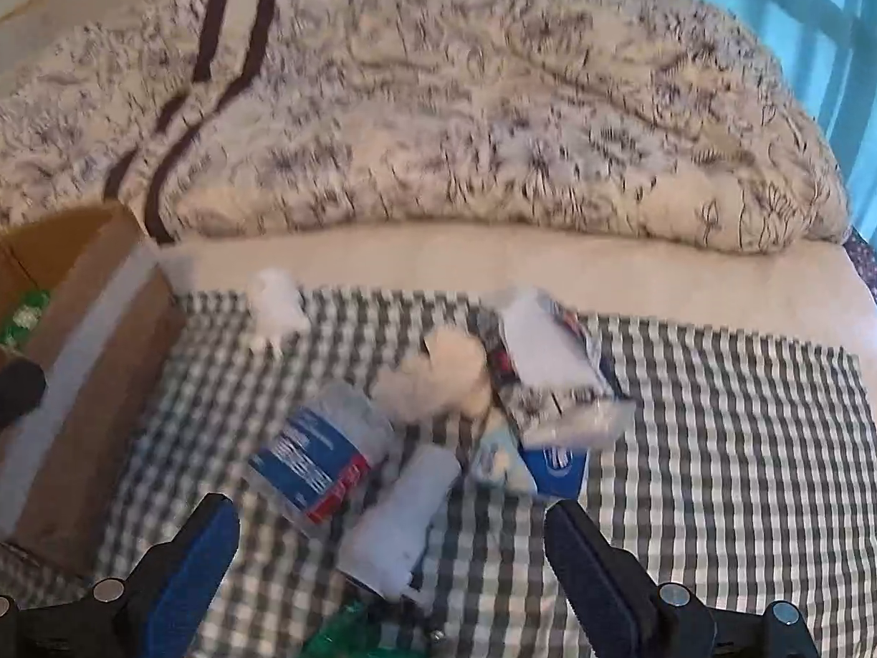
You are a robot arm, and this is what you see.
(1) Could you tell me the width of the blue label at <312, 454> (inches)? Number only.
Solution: 2.0
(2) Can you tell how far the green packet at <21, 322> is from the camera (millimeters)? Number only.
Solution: 326
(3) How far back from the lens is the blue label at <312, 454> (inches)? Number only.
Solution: 9.9
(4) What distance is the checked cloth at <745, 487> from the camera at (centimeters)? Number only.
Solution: 24.6
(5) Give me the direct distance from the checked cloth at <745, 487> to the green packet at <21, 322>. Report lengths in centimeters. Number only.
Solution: 65.8
